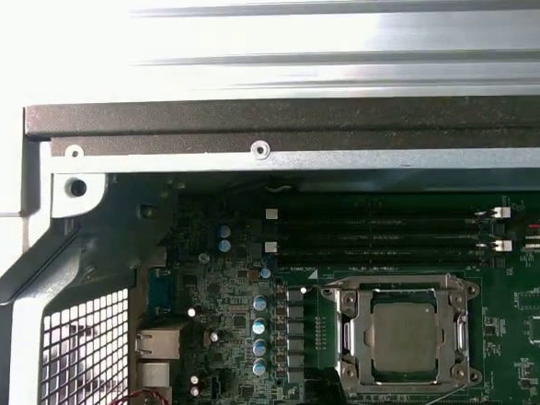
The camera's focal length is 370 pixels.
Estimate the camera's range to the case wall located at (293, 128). 0.095 metres.
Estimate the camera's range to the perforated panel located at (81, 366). 0.158 metres.
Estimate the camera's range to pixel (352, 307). 0.231 metres.
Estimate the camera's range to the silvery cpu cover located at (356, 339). 0.226 metres.
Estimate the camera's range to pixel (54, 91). 0.281 metres.
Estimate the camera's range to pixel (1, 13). 0.287 metres.
